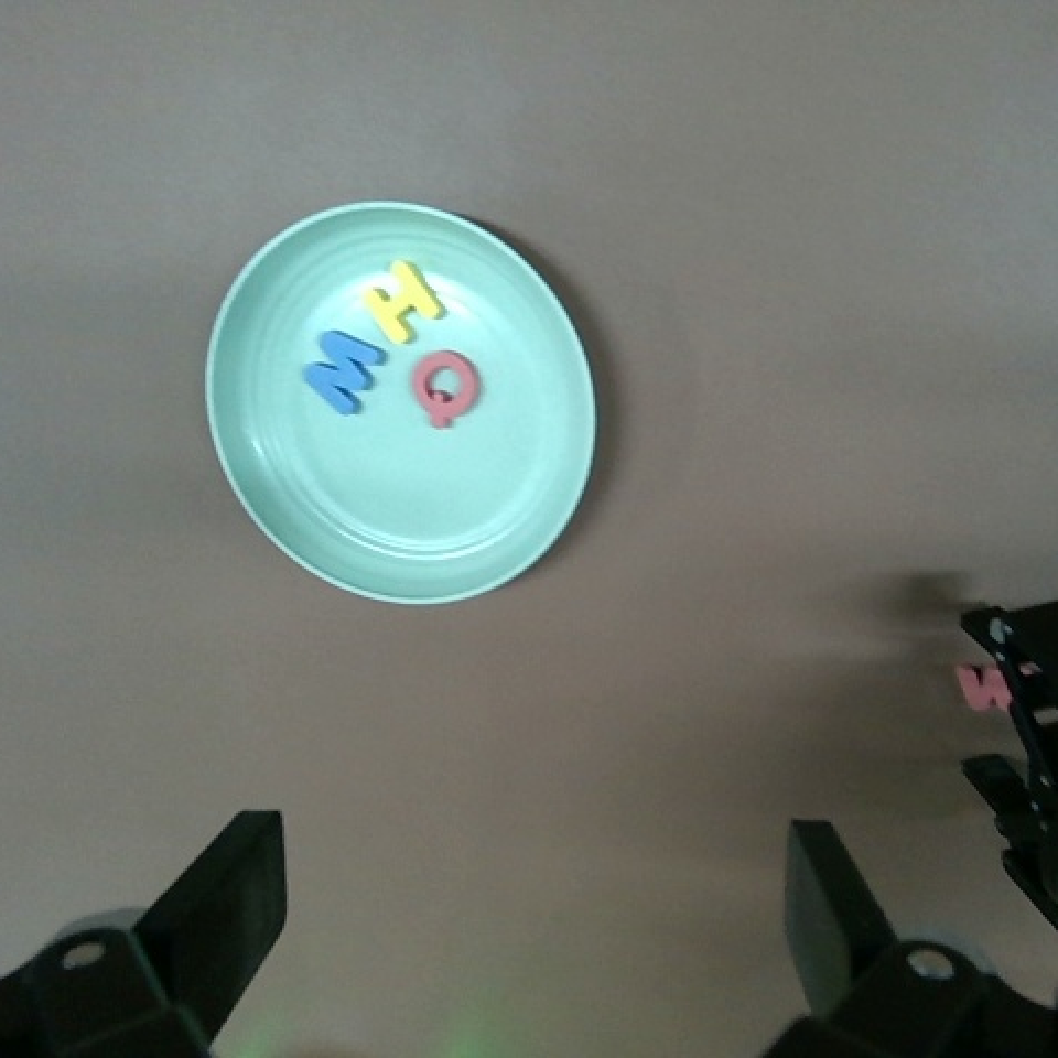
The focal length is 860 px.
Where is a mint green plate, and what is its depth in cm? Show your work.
Location: (404, 508)
Opposite edges: (401, 203), (401, 600)
Size in the image = 600 − 203 = 397 px
Real size ≈ 19.9 cm
Depth = focal length × real size ÷ size in the image = 860 × 19.9 ÷ 397 = 43.1 cm
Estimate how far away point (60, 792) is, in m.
0.562
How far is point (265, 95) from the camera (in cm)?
40.8
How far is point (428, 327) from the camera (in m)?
0.428
